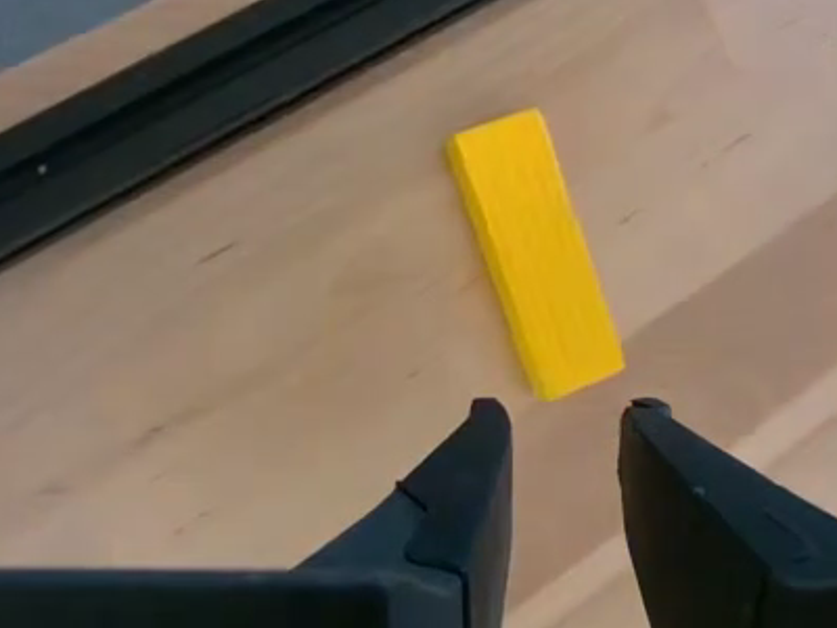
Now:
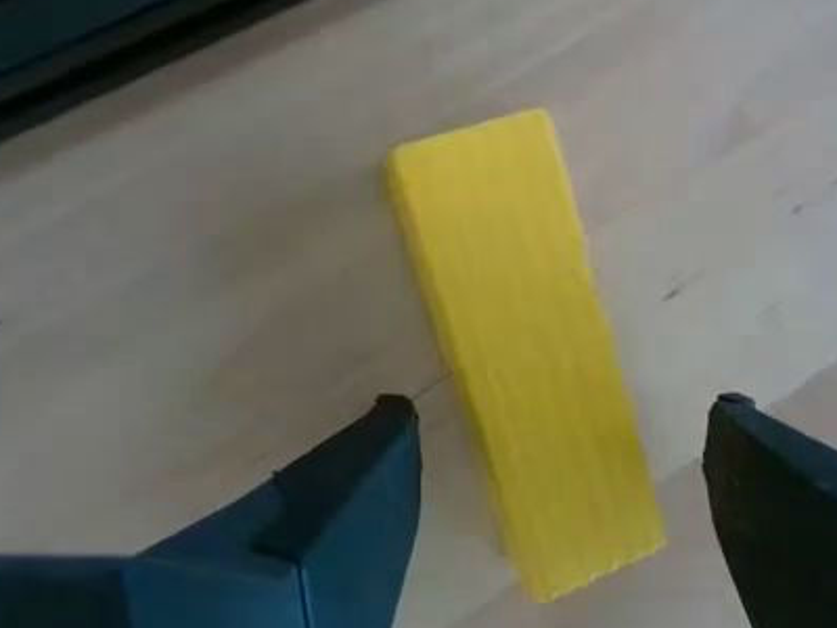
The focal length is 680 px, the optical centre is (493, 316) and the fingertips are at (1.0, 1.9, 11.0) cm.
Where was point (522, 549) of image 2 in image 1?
[537, 363]
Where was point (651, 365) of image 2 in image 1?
[613, 266]
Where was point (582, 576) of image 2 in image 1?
[576, 383]
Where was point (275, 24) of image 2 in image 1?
[377, 71]
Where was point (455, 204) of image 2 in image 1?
[489, 168]
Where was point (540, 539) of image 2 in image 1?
[549, 356]
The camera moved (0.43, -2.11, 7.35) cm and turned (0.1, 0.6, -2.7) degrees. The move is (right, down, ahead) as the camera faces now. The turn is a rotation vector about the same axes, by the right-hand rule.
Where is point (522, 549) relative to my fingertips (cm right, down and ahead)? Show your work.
Same point in image 1: (537, 363)
Lens distortion: small
With the camera's turn undone = (537, 363) rotated by (-0.1, -0.6, 2.7) degrees = (528, 366)
Shift in y = 366 - 549 = -183 px
Pixels from centre = 366 - 316 = 50 px
Depth = (focal length * move down - pixels from centre * move ahead) / shift = (680 * (-2.11) - 50 * 7.35) / (-183) = (-1434.8 - 367.5) / (-183) = -1802.3 / (-183) = 9.8 cm
Right of the camera = (x - centre x) * depth / focal length = (522 - 493) * 9.8 / 680 = 0.4 cm
Down from the camera = (y - centre y) * depth / focal length = (549 - 316) * 9.8 / 680 = 3.4 cm
Offset = (right, down, depth) - fingertips = (0.4, 3.4, 9.8) - (1.0, 1.9, 11.0) = (-0.6, 1.5, -1.2) cm
Between the fingers? maybe
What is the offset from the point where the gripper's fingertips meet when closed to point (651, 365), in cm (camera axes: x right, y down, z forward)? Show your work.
Same point in image 1: (613, 266)
Lens distortion: small
With the camera's turn undone = (613, 266) rotated by (-0.1, -0.6, 2.7) degrees = (608, 273)
Shift in y = 273 - 365 = -92 px
Pixels from centre = 273 - 316 = -43 px
Depth = (focal length * move down - pixels from centre * move ahead) / shift = (680 * (-2.11) - (-43) * 7.35) / (-92) = (-1434.8 - (-316.05)) / (-92) = -1118.75 / (-92) = 12.2 cm
Right of the camera = (x - centre x) * depth / focal length = (651 - 493) * 12.2 / 680 = 2.8 cm
Down from the camera = (y - centre y) * depth / focal length = (365 - 316) * 12.2 / 680 = 0.9 cm
Offset = (right, down, depth) - fingertips = (2.8, 0.9, 12.2) - (1.0, 1.9, 11.0) = (1.8, -1.0, 1.2) cm
Between the fingers? maybe
